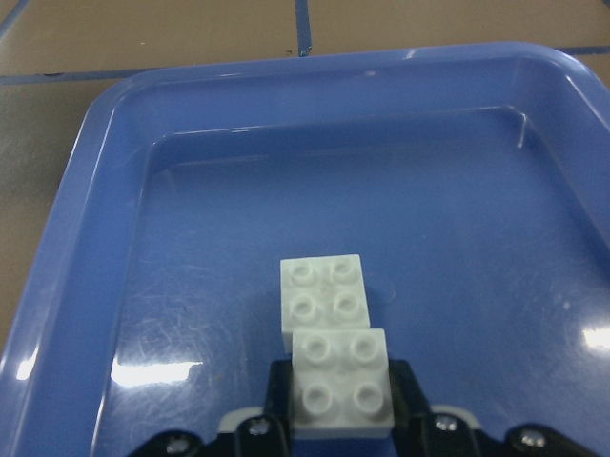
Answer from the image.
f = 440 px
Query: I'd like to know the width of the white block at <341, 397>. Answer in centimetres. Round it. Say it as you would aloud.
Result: Three centimetres
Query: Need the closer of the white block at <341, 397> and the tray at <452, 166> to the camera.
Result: The white block
